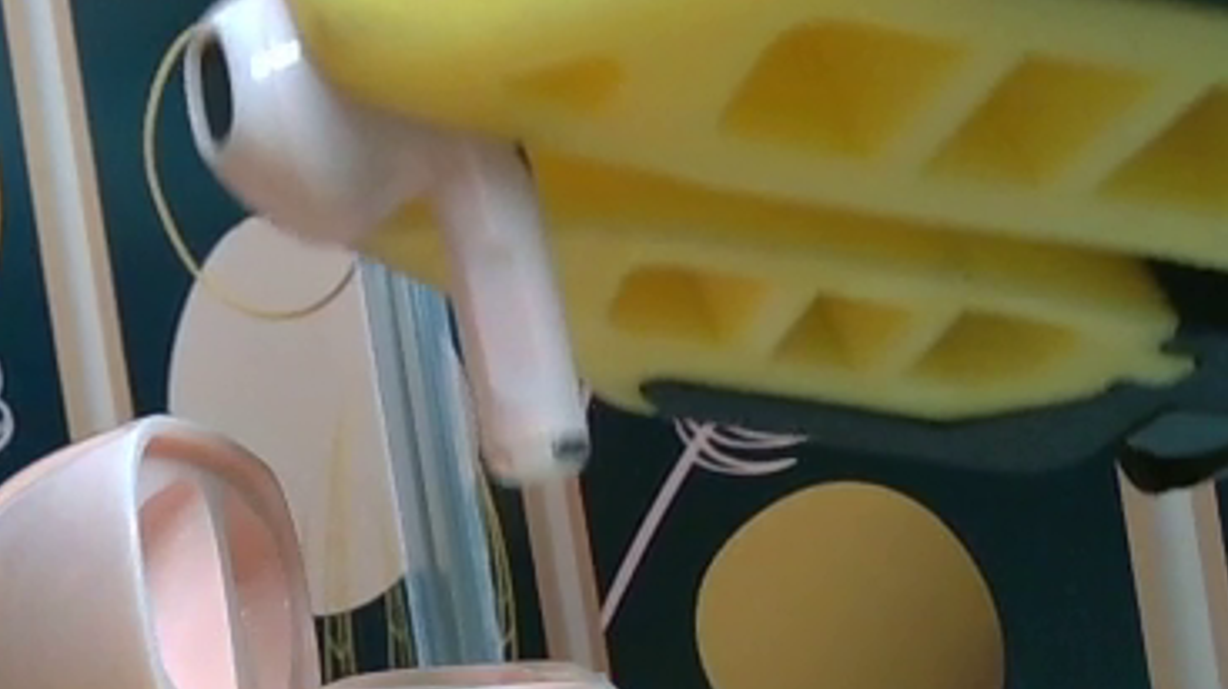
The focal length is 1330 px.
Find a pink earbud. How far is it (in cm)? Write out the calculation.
Position in the image: (306, 155)
Edge pixels: (218, 5), (581, 394)
Span in the image = √((581 - 218)² + (394 - 5)²) = 532 px
Actual span ≈ 3.0 cm
Distance = focal length · actual span / span in the image = 1330 · 3.0 / 532 = 7.5 cm
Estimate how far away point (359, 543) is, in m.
0.841
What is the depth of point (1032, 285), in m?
0.090
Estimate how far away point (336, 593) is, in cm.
81.6
